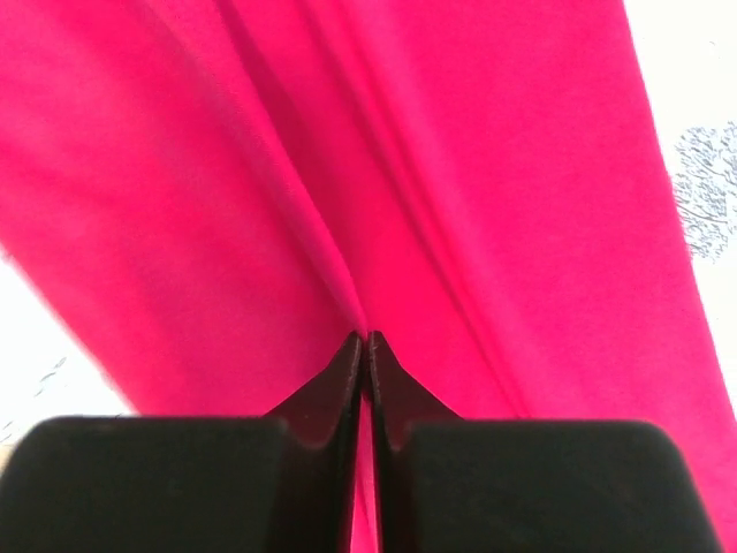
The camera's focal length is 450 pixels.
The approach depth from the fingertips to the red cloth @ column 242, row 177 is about 1.6 inches.
